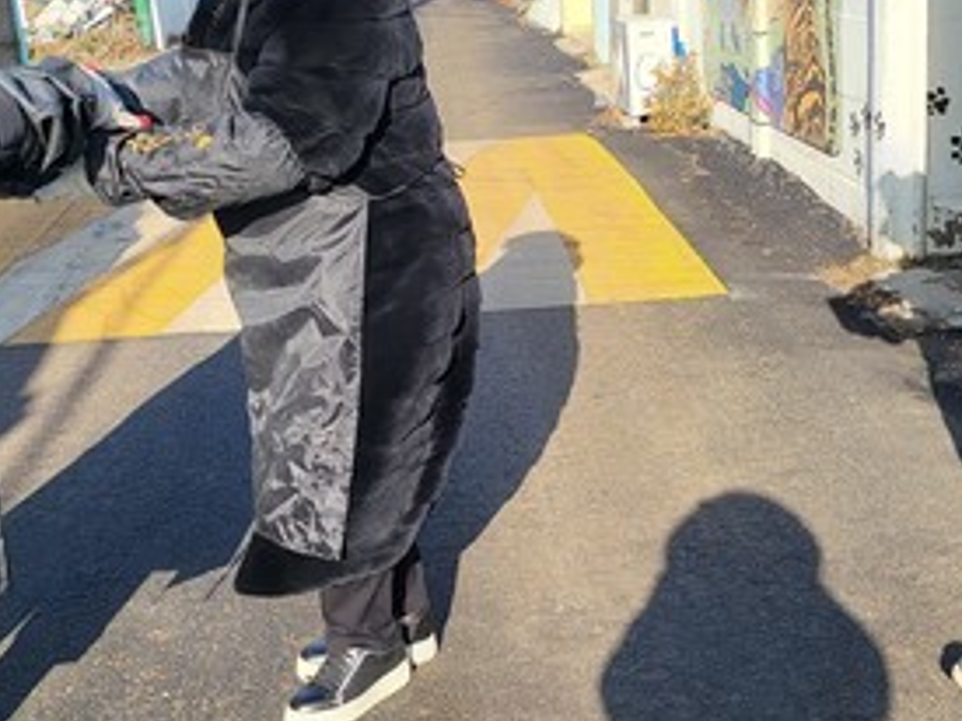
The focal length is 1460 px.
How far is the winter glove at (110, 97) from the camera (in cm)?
222.0
